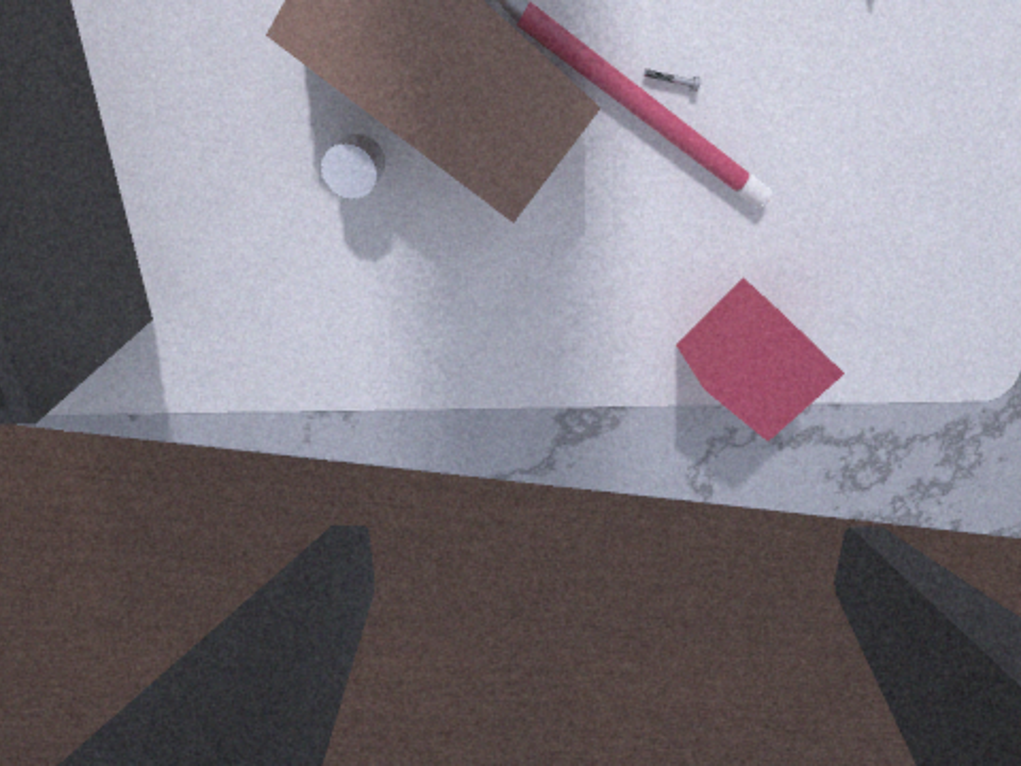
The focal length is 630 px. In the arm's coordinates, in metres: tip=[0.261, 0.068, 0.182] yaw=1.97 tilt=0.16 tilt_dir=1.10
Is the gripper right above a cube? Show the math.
Cube: at (756, 360)
Spot straight below the gripper: (526, 229)
Gap right in the image ≈ 0.097 m
Gap up in the image ≈ -0.046 m
Image right, in the arm's axes = (cos(yaw), sin(yaw)) = (cos(1.97), sin(1.97)) = (-0.389, 0.921)
Image up, in the arm's axes = (-sin(yaw), cos(yaw)) = (-0.921, -0.389)
Move = gap right × image right + gap up × image up = 0.097 × (-0.389, 0.921) + (-0.046) × (-0.921, -0.389) = (0.005, 0.107) m
Target = tip + move = (0.261, 0.068) + (0.005, 0.107) = (0.266, 0.175) m
Length of the move = √(0.005² + 0.107²) = 0.107 m
Lined up (within 0.02 m)? 0.107 ≥ 0.02, so no
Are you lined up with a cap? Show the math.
Cap: at (354, 167)
Spot straight below the gripper: (526, 229)
Gap right in the image ≈ -0.065 m
Gap up in the image ≈ 0.032 m
Image right, in the arm's axes = (cos(yaw), sin(yaw)) = (cos(1.97), sin(1.97)) = (-0.389, 0.921)
Image up, in the arm's axes = (-sin(yaw), cos(yaw)) = (-0.921, -0.389)
Move = gap right × image right + gap up × image up = -0.065 × (-0.389, 0.921) + 0.032 × (-0.921, -0.389) = (-0.004, -0.072) m
Target = tip + move = (0.261, 0.068) + (-0.004, -0.072) = (0.257, -0.004) m
Length of the move = √((-0.004)² + (-0.072)²) = 0.072 m
Lined up (within 0.02 m)? 0.072 ≥ 0.02, so no
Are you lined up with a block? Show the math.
Block: at (445, 86)
Spot straight below the gripper: (526, 229)
Gap right in the image ≈ -0.029 m
Gap up in the image ≈ 0.061 m
Image right, in the arm's axes = (cos(yaw), sin(yaw)) = (cos(1.97), sin(1.97)) = (-0.389, 0.921)
Image up, in the arm's axes = (-sin(yaw), cos(yaw)) = (-0.921, -0.389)
Move = gap right × image right + gap up × image up = -0.029 × (-0.389, 0.921) + 0.061 × (-0.921, -0.389) = (-0.045, -0.050) m
Target = tip + move = (0.261, 0.068) + (-0.045, -0.050) = (0.216, 0.018) m
Length of the move = √((-0.045)² + (-0.050)²) = 0.067 m
Lined up (within 0.02 m)? 0.067 ≥ 0.02, so no
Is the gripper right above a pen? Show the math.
Pen: at (634, 98)
Spot straight below the gripper: (526, 229)
Gap right in the image ≈ 0.044 m
Gap up in the image ≈ 0.054 m
Image right, in the arm's axes = (cos(yaw), sin(yaw)) = (cos(1.97), sin(1.97)) = (-0.389, 0.921)
Image up, in the arm's axes = (-sin(yaw), cos(yaw)) = (-0.921, -0.389)
Move = gap right × image right + gap up × image up = 0.044 × (-0.389, 0.921) + 0.054 × (-0.921, -0.389) = (-0.067, 0.020) m
Target = tip + move = (0.261, 0.068) + (-0.067, 0.020) = (0.194, 0.088) m
Length of the move = √((-0.067)² + 0.020²) = 0.070 m
Lined up (within 0.02 m)? 0.070 ≥ 0.02, so no
